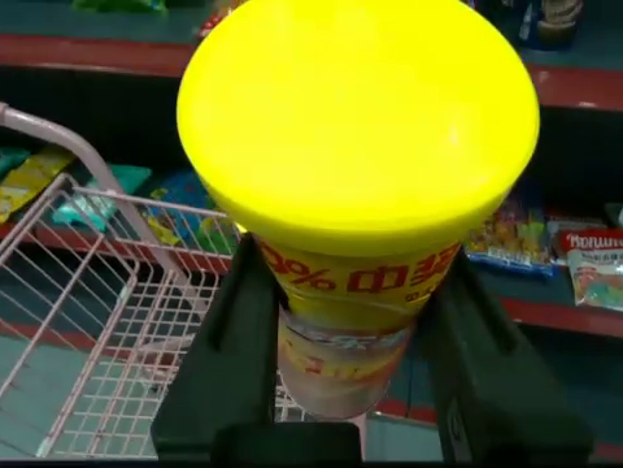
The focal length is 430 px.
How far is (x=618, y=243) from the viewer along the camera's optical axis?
0.776 metres

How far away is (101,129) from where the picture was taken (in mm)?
1047

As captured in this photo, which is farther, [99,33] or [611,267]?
[611,267]

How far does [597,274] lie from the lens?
755 millimetres

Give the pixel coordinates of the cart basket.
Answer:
[69, 324]

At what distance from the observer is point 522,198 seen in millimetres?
884

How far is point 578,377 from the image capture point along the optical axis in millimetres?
1058

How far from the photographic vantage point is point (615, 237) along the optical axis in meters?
0.791

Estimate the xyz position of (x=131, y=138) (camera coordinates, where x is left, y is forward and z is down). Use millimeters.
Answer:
(446, 1051, -236)

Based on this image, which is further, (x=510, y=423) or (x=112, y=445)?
(x=112, y=445)

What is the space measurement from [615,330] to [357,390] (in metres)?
0.810

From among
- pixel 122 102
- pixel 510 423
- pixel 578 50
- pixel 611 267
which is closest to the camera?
pixel 510 423

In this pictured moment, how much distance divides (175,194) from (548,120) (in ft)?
2.588

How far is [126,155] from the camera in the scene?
108.8 cm

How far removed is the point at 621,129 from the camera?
0.802 metres

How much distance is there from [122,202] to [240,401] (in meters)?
0.644

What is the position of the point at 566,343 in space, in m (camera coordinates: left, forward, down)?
(-0.685, 1.116, 0.295)

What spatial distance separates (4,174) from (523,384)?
1.296m

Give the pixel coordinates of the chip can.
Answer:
[352, 130]
